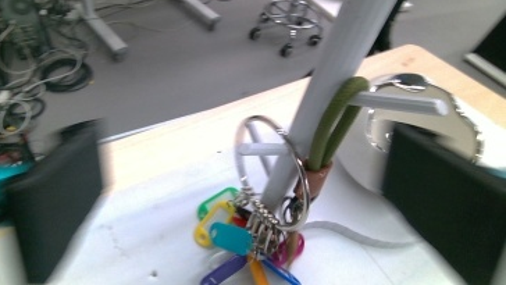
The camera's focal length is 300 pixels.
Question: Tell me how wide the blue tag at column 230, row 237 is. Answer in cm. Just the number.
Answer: 2.2

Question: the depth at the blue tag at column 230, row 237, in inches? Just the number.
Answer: 10.5

